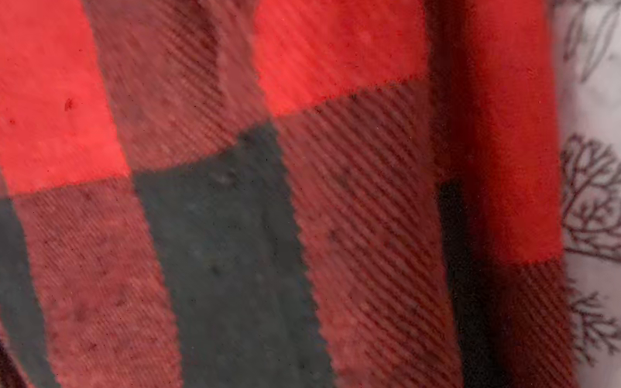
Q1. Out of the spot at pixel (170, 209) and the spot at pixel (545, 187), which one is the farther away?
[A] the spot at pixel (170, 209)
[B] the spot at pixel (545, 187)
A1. [A]

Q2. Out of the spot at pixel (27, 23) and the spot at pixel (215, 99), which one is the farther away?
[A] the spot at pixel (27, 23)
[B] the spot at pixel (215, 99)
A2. [A]

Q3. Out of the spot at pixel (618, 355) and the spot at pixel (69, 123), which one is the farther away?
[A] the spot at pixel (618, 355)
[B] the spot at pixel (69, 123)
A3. [B]

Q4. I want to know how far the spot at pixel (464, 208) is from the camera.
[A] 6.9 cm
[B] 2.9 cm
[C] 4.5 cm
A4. [A]

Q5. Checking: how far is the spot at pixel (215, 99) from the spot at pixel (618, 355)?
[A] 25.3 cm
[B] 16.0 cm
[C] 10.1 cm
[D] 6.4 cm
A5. [D]

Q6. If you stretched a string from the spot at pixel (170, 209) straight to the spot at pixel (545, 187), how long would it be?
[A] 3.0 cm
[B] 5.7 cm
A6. [B]

